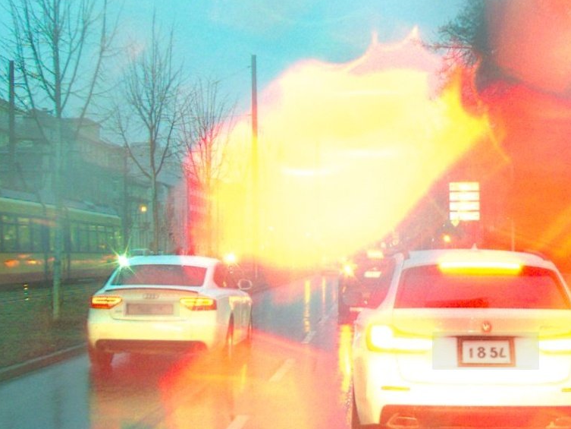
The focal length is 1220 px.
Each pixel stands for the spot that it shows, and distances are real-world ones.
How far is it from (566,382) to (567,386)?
0.11 ft

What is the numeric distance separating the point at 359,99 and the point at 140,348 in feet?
195

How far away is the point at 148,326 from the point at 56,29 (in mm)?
9316

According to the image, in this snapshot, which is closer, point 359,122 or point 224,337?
point 224,337

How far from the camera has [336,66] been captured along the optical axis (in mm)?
73303

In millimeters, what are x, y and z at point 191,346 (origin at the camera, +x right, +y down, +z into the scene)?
(-1123, 1512, 14798)

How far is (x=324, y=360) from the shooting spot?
8.08 metres

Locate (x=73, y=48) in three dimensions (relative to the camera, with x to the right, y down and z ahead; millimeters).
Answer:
(-3804, -2848, 22595)

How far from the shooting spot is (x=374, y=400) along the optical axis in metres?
8.16

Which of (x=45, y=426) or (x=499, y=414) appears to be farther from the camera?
(x=45, y=426)

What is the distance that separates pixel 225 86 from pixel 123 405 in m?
28.3

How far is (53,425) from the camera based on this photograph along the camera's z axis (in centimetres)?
1458

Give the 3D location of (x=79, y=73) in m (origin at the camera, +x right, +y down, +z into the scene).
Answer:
(-3.66, -2.39, 22.37)

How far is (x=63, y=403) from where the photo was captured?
48.1 ft

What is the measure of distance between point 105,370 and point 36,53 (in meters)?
8.66

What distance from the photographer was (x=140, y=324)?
48.5 ft

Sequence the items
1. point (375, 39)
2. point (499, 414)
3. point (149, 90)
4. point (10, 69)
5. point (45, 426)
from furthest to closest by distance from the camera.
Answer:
point (375, 39)
point (149, 90)
point (10, 69)
point (45, 426)
point (499, 414)

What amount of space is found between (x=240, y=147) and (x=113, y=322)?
37724mm

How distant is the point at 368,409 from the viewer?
8.10 meters

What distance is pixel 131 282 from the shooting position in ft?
48.6

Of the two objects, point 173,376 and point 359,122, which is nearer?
point 173,376

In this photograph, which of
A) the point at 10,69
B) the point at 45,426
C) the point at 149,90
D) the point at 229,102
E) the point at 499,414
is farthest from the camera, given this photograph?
the point at 229,102

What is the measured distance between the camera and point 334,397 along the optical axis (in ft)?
26.5
